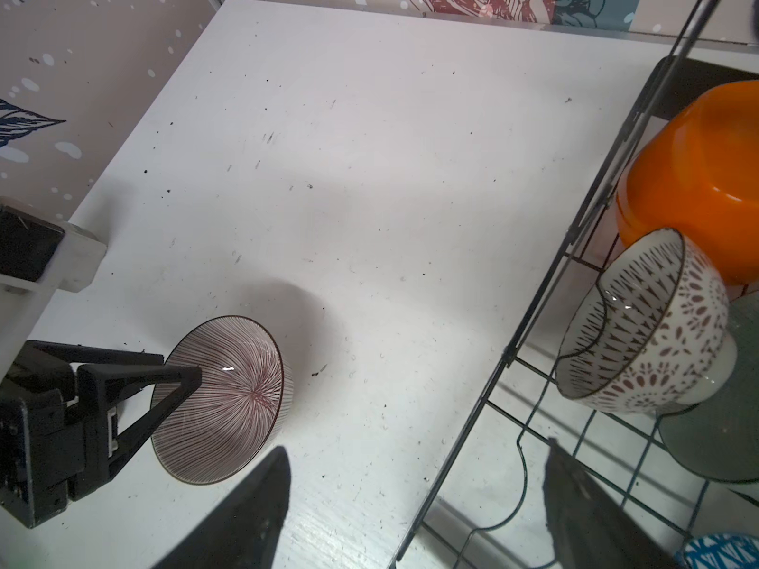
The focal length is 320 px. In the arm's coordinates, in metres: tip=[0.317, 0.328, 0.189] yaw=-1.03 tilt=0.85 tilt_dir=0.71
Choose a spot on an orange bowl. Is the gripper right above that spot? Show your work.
Orange bowl: at (754, 167)
Where the gripper would land: (458, 430)
Gap right in the picture ≈ 0.176 m
Gap up in the picture ≈ 0.128 m
Picture right, in the arm's axes = (cos(yaw), sin(yaw)) = (cos(-1.03), sin(-1.03)) = (0.515, -0.857)
Picture up, in the arm's axes = (-sin(yaw), cos(yaw)) = (0.857, 0.515)
Move = gap right × picture right + gap up × picture up = 0.176 × (0.515, -0.857) + 0.128 × (0.857, 0.515) = (0.200, -0.085) m
Goal = tip + move = (0.317, 0.328) + (0.200, -0.085) = (0.517, 0.243) m
Distance to move = √(0.200² + (-0.085)²) = 0.217 m
Lined up (within 0.02 m)? 0.217 ≥ 0.02, so no
